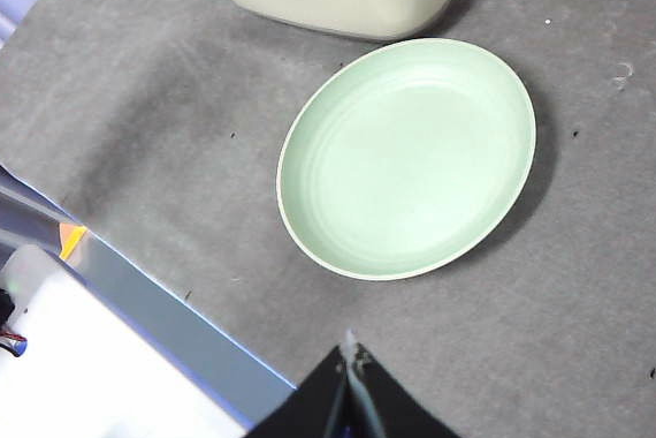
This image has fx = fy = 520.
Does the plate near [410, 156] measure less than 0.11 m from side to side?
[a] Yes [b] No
b
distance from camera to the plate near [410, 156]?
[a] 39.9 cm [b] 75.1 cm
a
